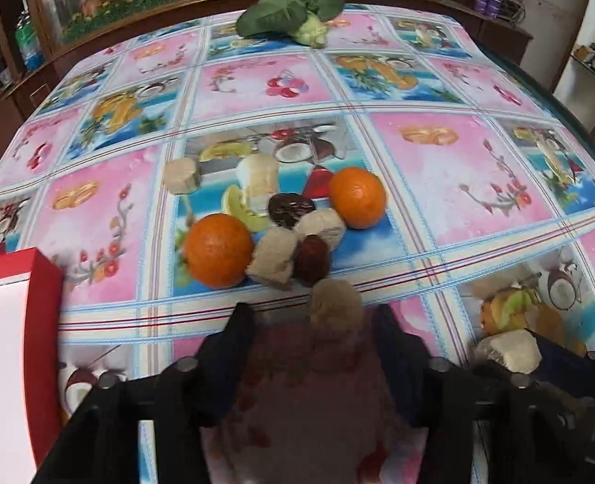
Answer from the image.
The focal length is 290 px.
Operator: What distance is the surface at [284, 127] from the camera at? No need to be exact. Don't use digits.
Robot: Eight inches.
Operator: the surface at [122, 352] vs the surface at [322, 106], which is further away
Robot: The surface at [322, 106].
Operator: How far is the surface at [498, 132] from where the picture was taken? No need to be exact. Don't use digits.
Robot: Eight inches.
